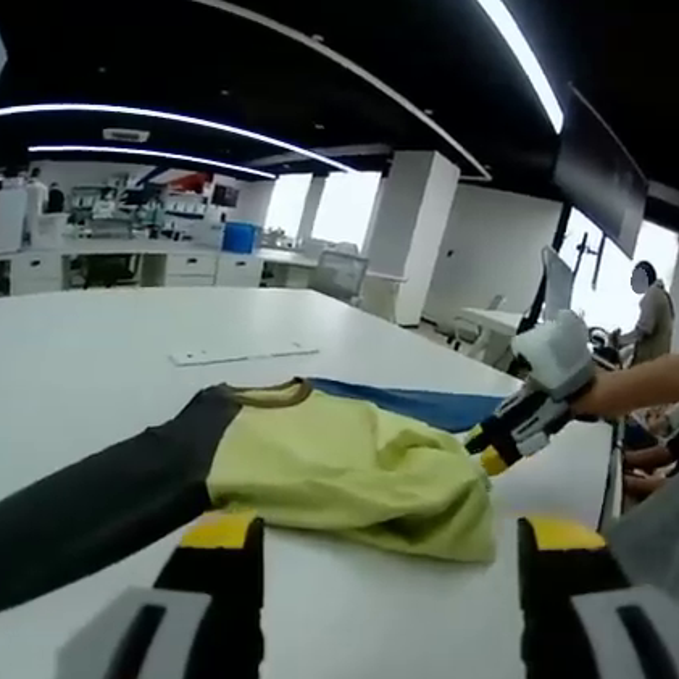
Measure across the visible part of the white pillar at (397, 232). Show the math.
Actual span: about 100.5 cm
Edge pixels: (373, 226), (439, 244)
Span in pixels = sqrt((439 - 373)^2 + (244 - 226)^2) = 68 px
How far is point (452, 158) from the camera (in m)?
4.30
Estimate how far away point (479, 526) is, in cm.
25.9
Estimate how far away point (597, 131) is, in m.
0.68
